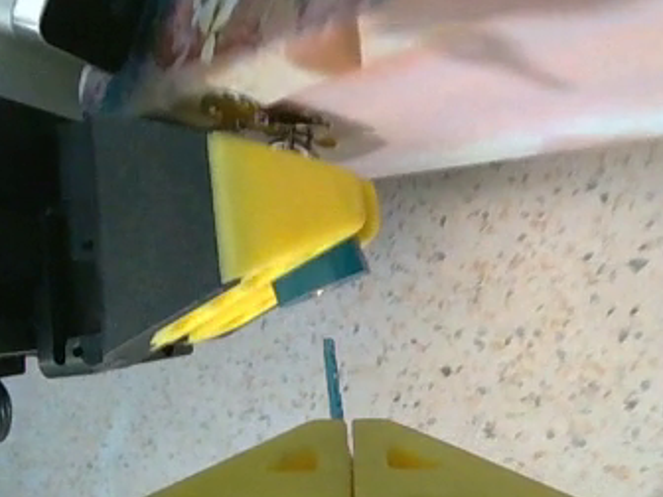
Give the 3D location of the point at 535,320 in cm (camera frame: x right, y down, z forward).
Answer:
(5.8, 2.0, 22.1)

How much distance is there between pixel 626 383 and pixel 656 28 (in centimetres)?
10.6

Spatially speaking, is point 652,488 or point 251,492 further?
point 652,488

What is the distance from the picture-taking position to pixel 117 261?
184 mm

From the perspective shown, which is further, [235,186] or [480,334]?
[480,334]

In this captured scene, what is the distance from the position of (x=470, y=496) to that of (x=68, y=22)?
0.177m

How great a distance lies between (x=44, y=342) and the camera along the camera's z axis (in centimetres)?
19.4

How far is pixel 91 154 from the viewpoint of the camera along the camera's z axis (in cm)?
18.9

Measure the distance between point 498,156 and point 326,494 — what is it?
5.72 inches

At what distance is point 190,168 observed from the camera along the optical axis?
0.179m

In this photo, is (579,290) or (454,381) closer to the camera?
(579,290)

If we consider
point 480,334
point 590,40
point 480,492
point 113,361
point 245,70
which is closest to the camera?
point 480,492

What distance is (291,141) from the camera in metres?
0.197

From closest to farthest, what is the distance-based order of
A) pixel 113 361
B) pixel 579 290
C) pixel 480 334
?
pixel 113 361, pixel 579 290, pixel 480 334

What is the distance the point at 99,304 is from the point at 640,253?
5.36 inches

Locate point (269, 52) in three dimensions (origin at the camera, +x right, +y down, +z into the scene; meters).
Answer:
(-0.013, -0.041, 0.159)

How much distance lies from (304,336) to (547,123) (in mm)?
159

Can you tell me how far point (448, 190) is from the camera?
0.842ft

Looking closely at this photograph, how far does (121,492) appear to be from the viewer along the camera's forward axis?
1.312 ft

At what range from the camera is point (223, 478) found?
0.079 meters

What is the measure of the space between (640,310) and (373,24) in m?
0.110

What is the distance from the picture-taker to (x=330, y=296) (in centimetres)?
29.6

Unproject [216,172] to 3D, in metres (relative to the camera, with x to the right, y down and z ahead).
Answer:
(-0.026, -0.018, 0.177)
